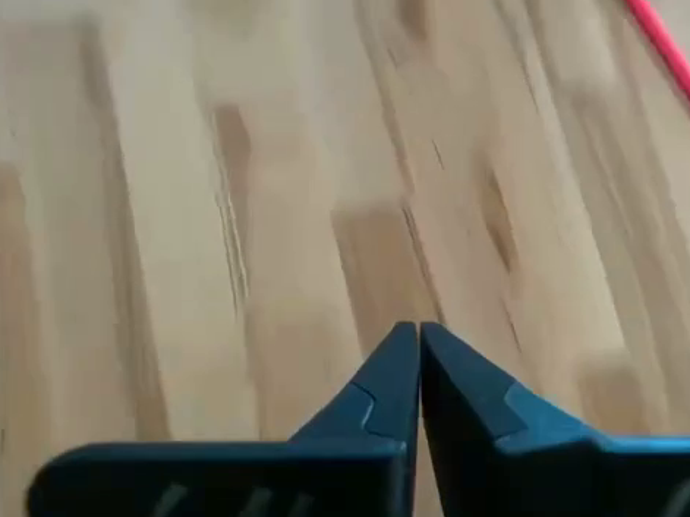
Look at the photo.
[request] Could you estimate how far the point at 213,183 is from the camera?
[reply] Maybe 22.7 cm.
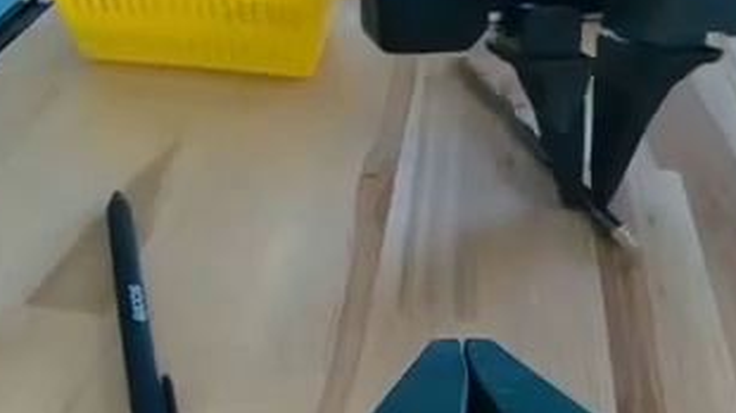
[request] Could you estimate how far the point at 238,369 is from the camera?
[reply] Maybe 26.1 cm.
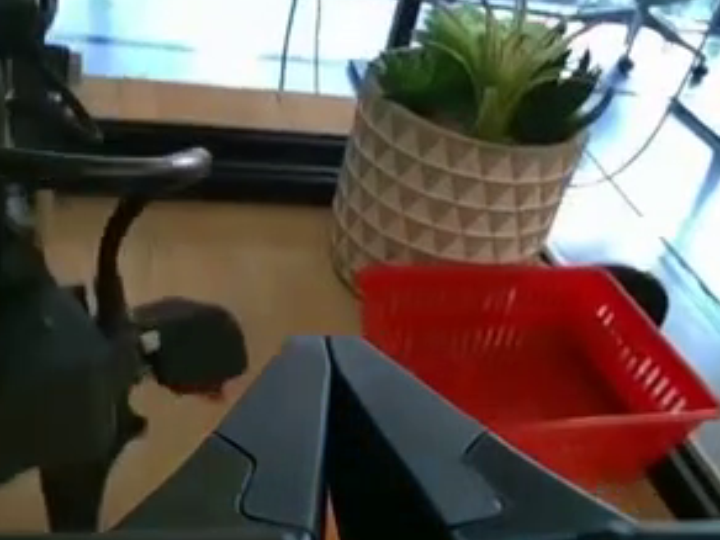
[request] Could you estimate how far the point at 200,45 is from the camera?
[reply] Maybe 289.0 cm.
